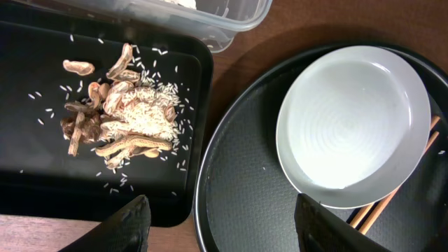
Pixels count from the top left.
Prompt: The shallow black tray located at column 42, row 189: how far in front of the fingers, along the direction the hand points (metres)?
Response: 0.120m

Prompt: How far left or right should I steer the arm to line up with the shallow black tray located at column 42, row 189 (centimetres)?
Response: Left 19.9cm

